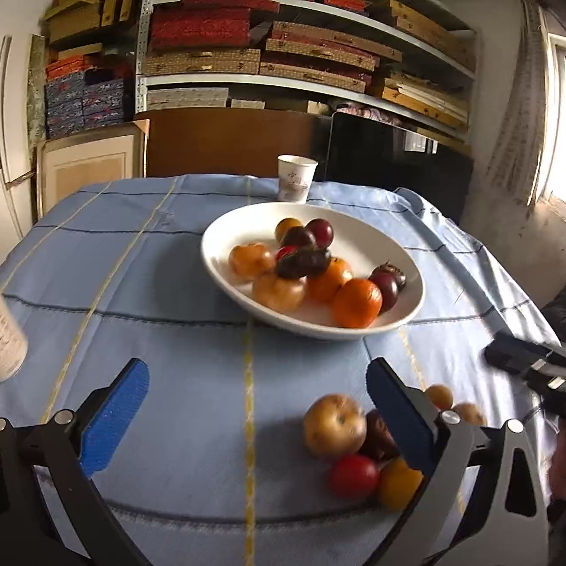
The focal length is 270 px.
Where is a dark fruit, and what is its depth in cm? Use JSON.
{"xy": [320, 227], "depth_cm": 32.3}
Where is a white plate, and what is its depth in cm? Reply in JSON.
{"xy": [361, 244], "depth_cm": 35.7}
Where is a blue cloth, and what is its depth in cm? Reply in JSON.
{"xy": [172, 482], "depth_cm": 12.8}
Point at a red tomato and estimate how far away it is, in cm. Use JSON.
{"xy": [353, 476], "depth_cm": 12.0}
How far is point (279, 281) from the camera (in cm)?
22.5
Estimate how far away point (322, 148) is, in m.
1.154
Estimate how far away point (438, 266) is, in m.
0.363
